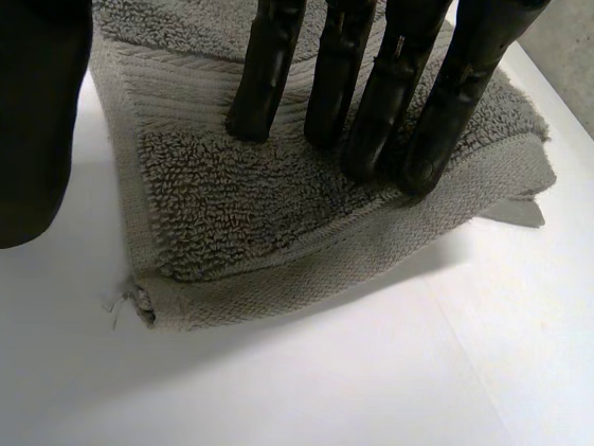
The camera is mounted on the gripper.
Taking depth into account, the surface at (490,417) and the surface at (174,445) are 12cm apart.
The distance between the lens and the surface at (489,307) is 19cm.
Comparing the surface at (277,373) with the surface at (511,253), the object at greater depth is the surface at (511,253).
